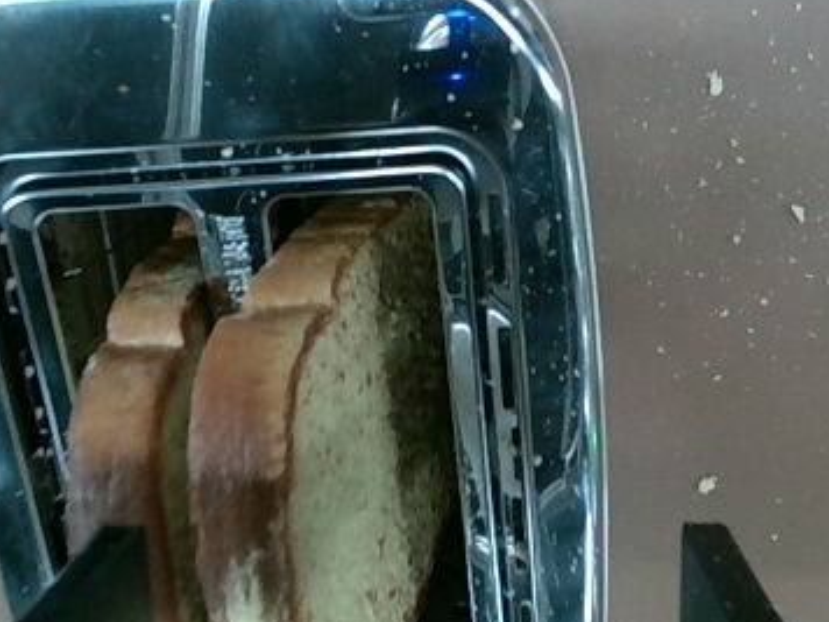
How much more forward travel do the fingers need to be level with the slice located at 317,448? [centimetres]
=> 1.0 centimetres
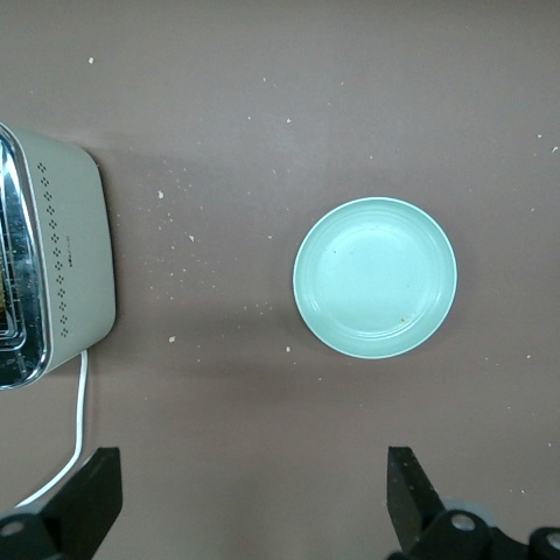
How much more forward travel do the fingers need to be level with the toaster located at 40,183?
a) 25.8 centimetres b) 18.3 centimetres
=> a
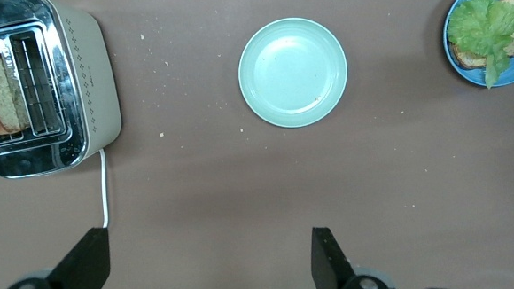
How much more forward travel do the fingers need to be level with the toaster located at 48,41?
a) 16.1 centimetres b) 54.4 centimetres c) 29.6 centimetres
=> c
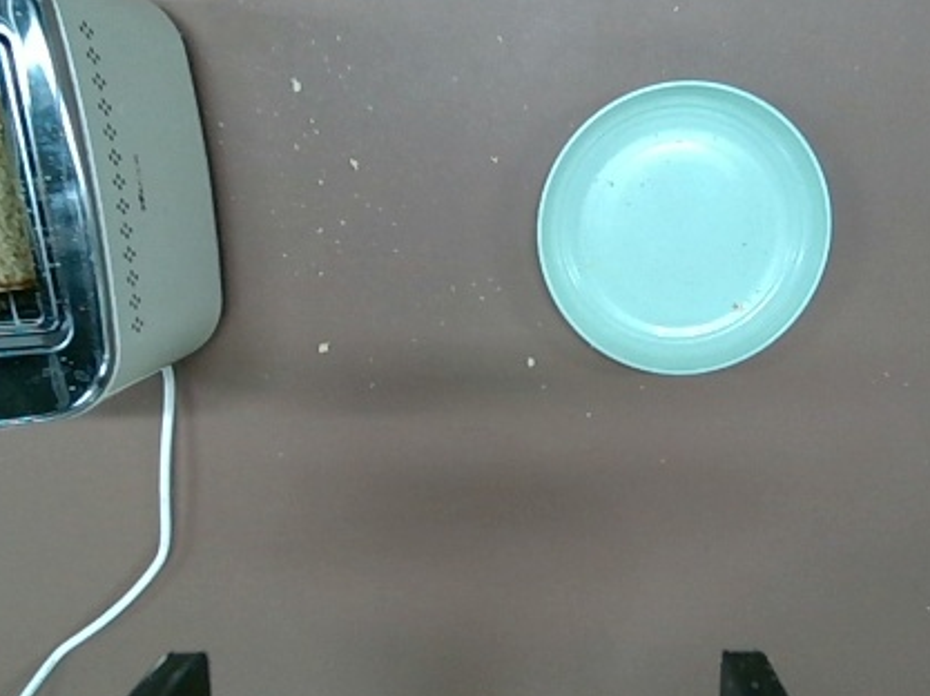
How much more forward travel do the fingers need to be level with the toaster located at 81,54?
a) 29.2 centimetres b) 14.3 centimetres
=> a
